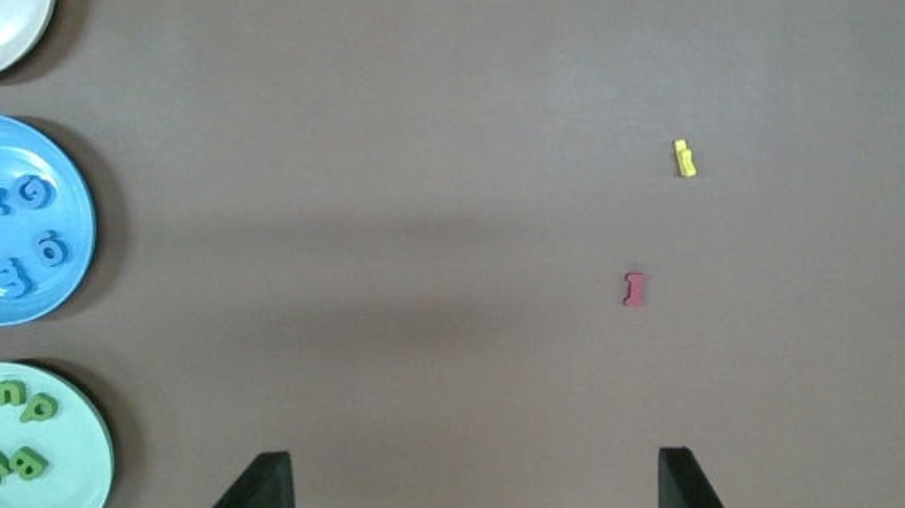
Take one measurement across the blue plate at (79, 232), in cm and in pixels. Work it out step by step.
Physical span: about 16.5 cm
Edges: (48, 139), (48, 314)
Span in pixels = 314 - 139 = 175 px
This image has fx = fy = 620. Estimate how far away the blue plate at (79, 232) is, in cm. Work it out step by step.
Distance from the camera = focal length * physical span / span in pixels = 620 * 16.5 / 175 = 58.5 cm
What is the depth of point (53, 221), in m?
0.586
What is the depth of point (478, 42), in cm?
56.7
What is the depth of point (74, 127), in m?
0.583
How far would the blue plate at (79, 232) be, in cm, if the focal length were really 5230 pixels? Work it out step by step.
Distance from the camera = focal length * physical span / span in pixels = 5230 * 16.5 / 175 = 493.1 cm
